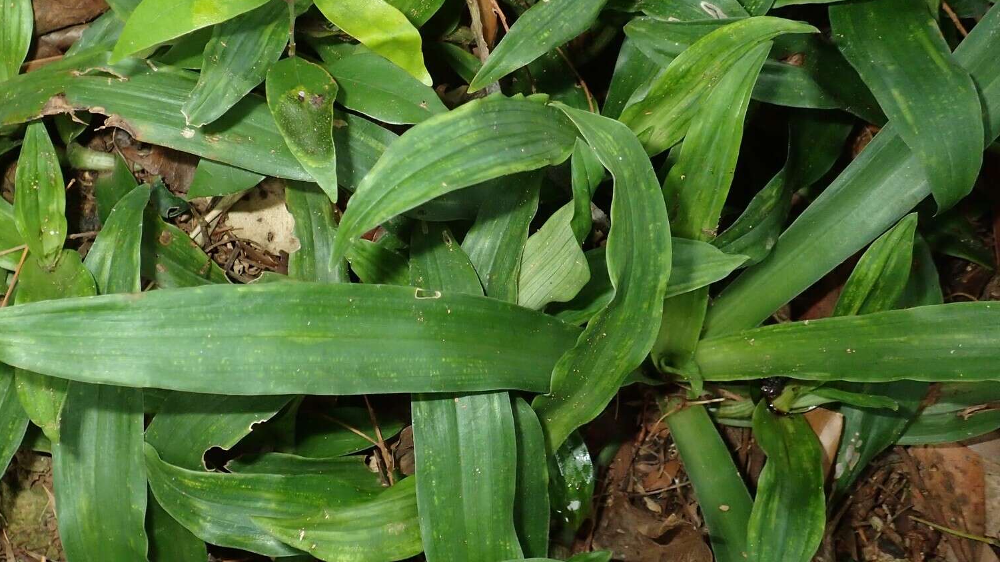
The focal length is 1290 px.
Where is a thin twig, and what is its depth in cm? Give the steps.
Position in the image: (381, 443)
Opposite edges: (364, 395), (394, 483)
Span in pixels = √((394 − 364)² + (483 − 395)²) = 93 px
Real span ≈ 2.8 cm
Distance = focal length × real span / span in pixels = 1290 × 2.8 / 93 = 38.8 cm
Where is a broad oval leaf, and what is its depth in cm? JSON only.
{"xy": [192, 3], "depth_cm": 35.0}
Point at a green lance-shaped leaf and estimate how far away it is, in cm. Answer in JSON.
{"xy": [276, 339], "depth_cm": 32.6}
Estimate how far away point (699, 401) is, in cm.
40.4
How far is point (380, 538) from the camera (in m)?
0.359
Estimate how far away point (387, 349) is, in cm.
33.3
